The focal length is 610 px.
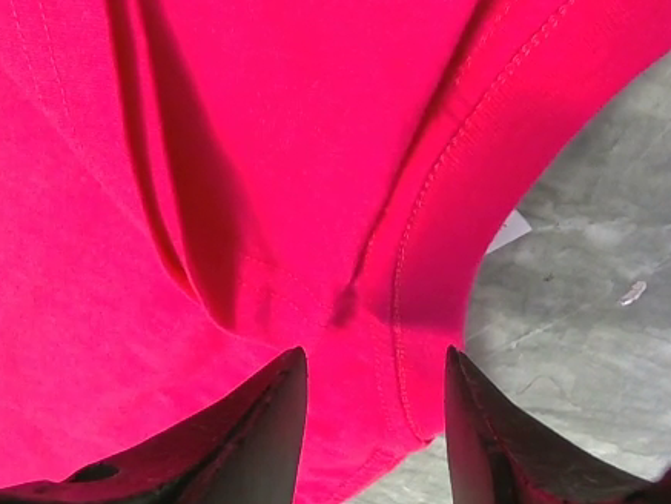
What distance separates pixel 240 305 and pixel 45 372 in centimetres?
13.1

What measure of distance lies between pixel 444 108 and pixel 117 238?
11.9cm

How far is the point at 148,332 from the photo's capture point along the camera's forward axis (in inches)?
8.66

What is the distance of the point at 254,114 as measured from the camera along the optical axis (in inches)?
5.59

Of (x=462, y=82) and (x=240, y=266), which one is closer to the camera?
(x=462, y=82)

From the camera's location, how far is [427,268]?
0.150m

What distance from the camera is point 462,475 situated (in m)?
0.105

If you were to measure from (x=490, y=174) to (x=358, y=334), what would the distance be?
2.48 inches

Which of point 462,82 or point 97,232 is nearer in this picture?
point 462,82

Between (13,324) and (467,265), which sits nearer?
(467,265)

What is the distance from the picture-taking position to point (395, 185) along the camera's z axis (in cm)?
13.9

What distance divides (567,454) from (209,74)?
0.352ft

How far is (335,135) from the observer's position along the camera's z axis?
0.452ft

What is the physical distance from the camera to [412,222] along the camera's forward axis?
0.467ft

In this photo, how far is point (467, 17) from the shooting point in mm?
113

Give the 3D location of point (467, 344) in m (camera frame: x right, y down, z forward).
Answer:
(0.039, 0.027, 0.173)

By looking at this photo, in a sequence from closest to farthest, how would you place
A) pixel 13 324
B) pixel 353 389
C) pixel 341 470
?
pixel 353 389, pixel 341 470, pixel 13 324

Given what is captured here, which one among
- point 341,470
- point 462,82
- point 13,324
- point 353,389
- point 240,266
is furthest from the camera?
point 13,324

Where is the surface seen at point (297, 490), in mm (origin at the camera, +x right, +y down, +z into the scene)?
(-16, 97, 242)

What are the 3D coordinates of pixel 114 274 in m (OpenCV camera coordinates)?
(-0.073, 0.008, 0.209)

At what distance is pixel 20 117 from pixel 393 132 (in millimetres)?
108

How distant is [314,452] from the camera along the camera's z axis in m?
0.220

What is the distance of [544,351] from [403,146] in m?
0.075
